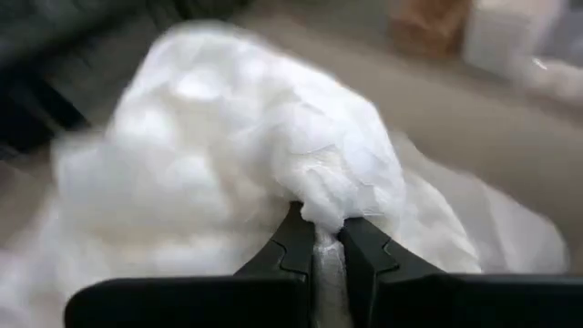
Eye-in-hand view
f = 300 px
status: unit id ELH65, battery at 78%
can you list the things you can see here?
a bunched-up white cloth, a black two-fingered gripper, a greyish-beige surface, and some blurry dark, brown and white things in the background.
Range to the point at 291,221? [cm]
8.7 cm.
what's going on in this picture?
a black gripper is holding a crumpled piece of white fabric over a blurry greyish-beige surface.
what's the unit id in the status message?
the unit id is ELH65.
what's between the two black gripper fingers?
a pinched bit of white cloth
